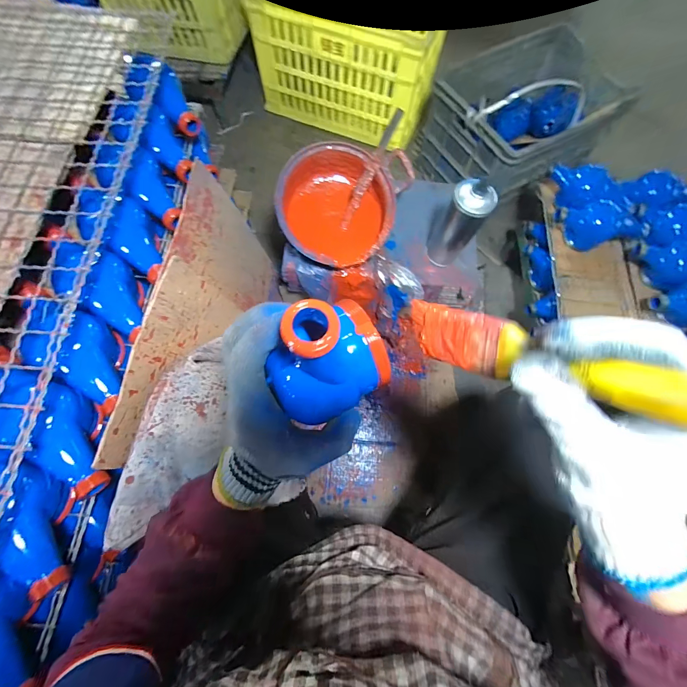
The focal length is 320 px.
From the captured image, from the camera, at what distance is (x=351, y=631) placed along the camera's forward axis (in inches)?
12.96

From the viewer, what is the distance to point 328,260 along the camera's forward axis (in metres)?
0.555

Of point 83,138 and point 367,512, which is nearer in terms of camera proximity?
point 83,138

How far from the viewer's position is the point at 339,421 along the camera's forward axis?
23.9cm

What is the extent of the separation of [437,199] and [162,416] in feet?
2.028

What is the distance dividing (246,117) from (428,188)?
823 millimetres

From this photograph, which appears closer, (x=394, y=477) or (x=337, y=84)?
(x=394, y=477)

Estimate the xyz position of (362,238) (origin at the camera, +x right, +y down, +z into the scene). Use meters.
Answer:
(0.039, -0.218, 0.675)

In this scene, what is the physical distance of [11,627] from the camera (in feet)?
1.039

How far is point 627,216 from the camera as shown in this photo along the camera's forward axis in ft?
2.232

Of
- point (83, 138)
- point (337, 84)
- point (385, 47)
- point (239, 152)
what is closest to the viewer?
point (83, 138)

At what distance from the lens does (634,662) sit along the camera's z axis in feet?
0.665

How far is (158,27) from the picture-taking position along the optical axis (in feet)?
2.968

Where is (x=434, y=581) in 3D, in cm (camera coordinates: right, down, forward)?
(11.5, 29.9, 40.7)

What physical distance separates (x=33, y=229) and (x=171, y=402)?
254 millimetres

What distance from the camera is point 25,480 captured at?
33.1cm

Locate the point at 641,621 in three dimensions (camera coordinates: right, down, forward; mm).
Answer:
(190, 177, 206)

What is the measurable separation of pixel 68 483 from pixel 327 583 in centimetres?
31.4

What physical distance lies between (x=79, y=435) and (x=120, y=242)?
24.7cm

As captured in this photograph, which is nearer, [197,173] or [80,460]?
[80,460]

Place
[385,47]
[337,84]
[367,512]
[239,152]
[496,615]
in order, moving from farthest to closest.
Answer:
1. [239,152]
2. [337,84]
3. [385,47]
4. [367,512]
5. [496,615]

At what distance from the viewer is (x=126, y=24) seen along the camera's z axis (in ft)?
1.596

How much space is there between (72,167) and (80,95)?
0.122 metres
